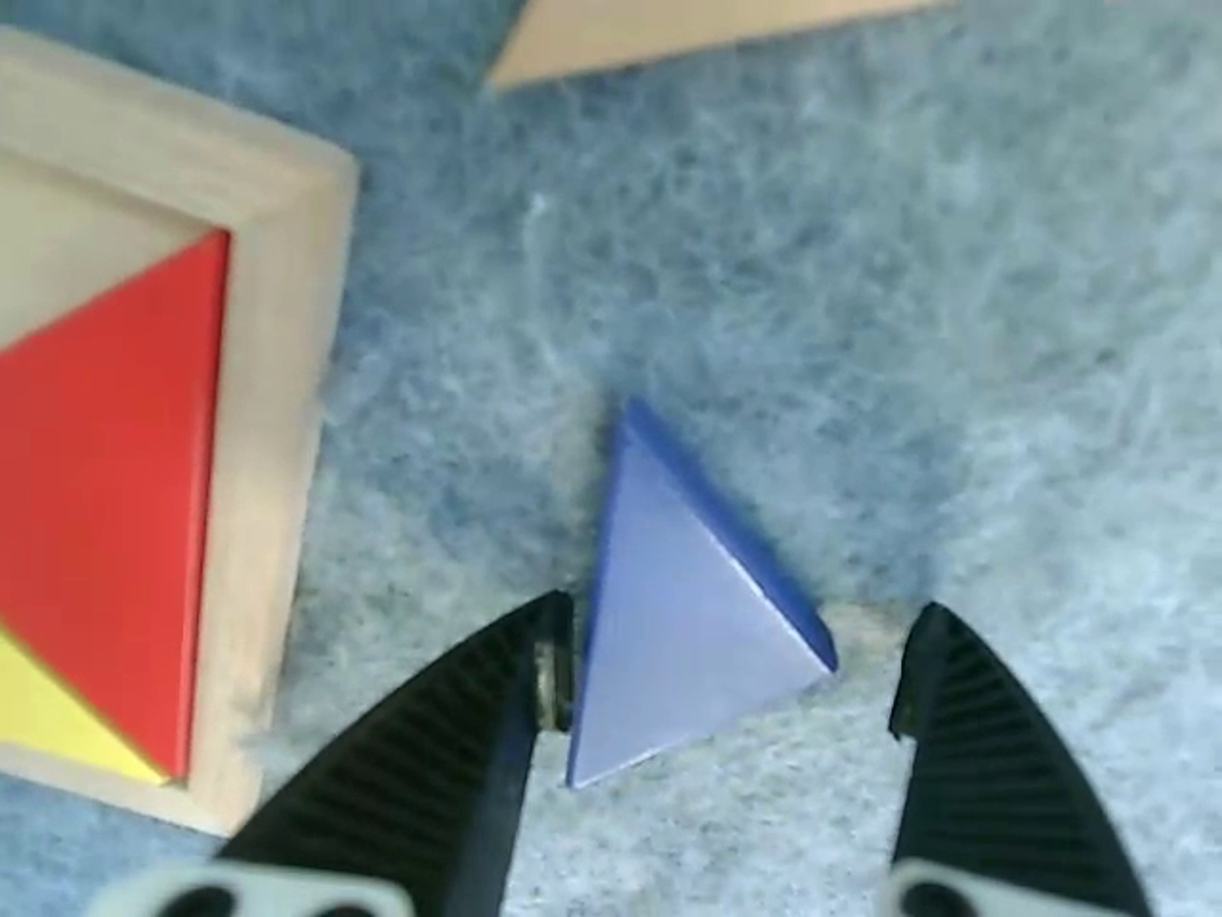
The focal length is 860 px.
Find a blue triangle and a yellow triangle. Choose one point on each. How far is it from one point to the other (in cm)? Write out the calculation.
Blue triangle: at (701, 635), depth ≈ 11.9 cm
Yellow triangle: at (44, 717), depth ≈ 13.6 cm
Gap in the image plane ≈ 10.3 cm
Depth gap = 13.6 - 11.9 = 1.7 cm
Straight-line distance = sqrt(gap in the image plane^2 + depth gap^2) = sqrt(10.3^2 + 1.7^2) = 10.4 cm
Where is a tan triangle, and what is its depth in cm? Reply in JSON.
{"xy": [562, 37], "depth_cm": 8.0}
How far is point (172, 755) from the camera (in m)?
0.137
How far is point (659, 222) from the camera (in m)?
0.098
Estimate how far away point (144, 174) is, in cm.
9.2
